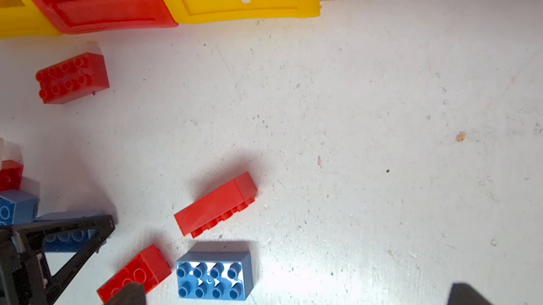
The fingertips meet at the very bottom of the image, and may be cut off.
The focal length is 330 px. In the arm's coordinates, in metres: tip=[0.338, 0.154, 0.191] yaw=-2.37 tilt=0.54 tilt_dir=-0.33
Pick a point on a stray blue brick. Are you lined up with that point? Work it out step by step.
Stray blue brick: pixel (215, 276)
Going straight down, the gripper lands at: (345, 185)
Gap right in the picture ≈ -0.107 m
Gap up in the picture ≈ -0.073 m
Picture right, in the arm's axes = (cos(yaw), sin(yaw)) = (cos(-2.37), sin(-2.37)) = (-0.717, -0.697)
Picture up, in the arm's axes = (-sin(yaw), cos(yaw)) = (0.697, -0.717)
Move = gap right × picture right + gap up × picture up = -0.107 × (-0.717, -0.697) + (-0.073) × (0.697, -0.717) = (0.026, 0.127) m
Goal = tip + move = (0.338, 0.154) + (0.026, 0.127) = (0.364, 0.281) m
Length of the move = √(0.026² + 0.127²) = 0.130 m
Lined up (within 0.02 m)? 0.130 ≥ 0.02, so no
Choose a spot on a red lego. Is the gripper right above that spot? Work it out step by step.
Red lego: pixel (225, 201)
Going straight down, the gripper lands at: (345, 185)
Gap right in the picture ≈ -0.092 m
Gap up in the picture ≈ -0.010 m
Picture right, in the arm's axes = (cos(yaw), sin(yaw)) = (cos(-2.37), sin(-2.37)) = (-0.717, -0.697)
Picture up, in the arm's axes = (-sin(yaw), cos(yaw)) = (0.697, -0.717)
Move = gap right × picture right + gap up × picture up = -0.092 × (-0.717, -0.697) + (-0.010) × (0.697, -0.717) = (0.059, 0.071) m
Goal = tip + move = (0.338, 0.154) + (0.059, 0.071) = (0.397, 0.225) m
Length of the move = √(0.059² + 0.071²) = 0.092 m
Lined up (within 0.02 m)? 0.092 ≥ 0.02, so no
